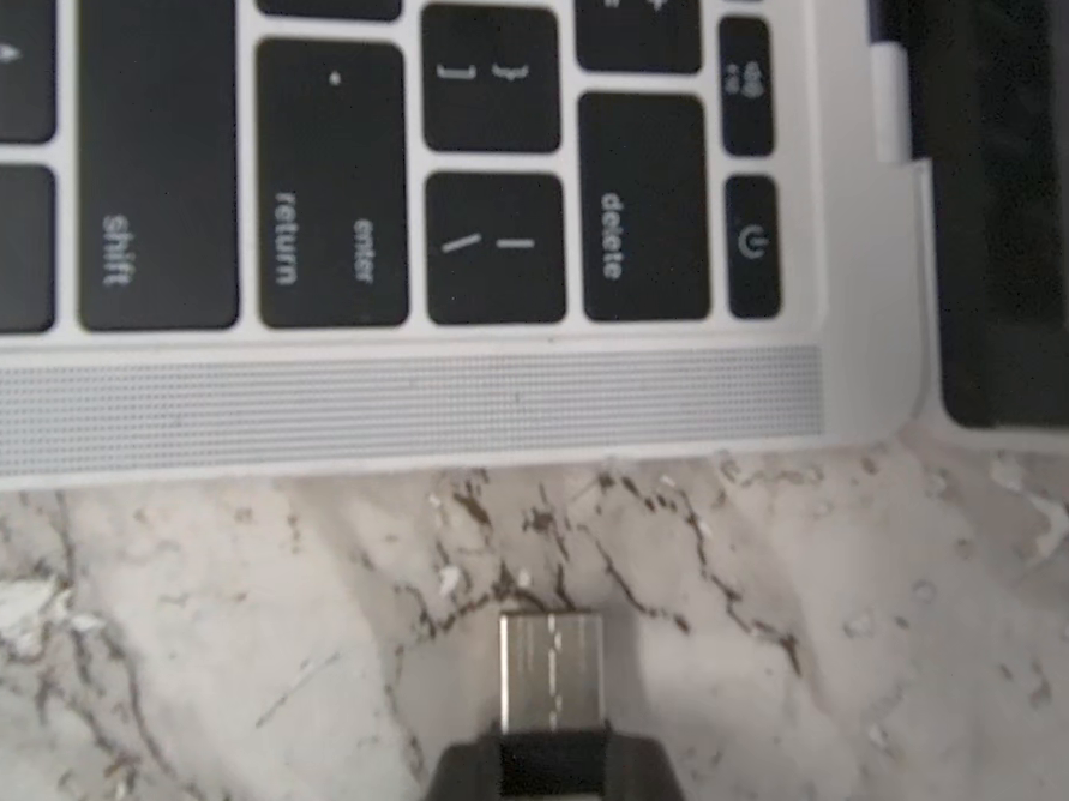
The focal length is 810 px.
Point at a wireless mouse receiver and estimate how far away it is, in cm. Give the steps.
Location: (551, 675)
Endpoints: (500, 673), (605, 673)
Size in pixels = 605 - 500 = 105 px
Physical size ≈ 1.3 cm
Distance from the camera = focal length · physical size / size in pixels = 810 · 1.3 / 105 = 10.0 cm
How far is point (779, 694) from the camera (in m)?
0.11
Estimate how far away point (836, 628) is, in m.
0.11
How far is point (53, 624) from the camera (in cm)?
9.1
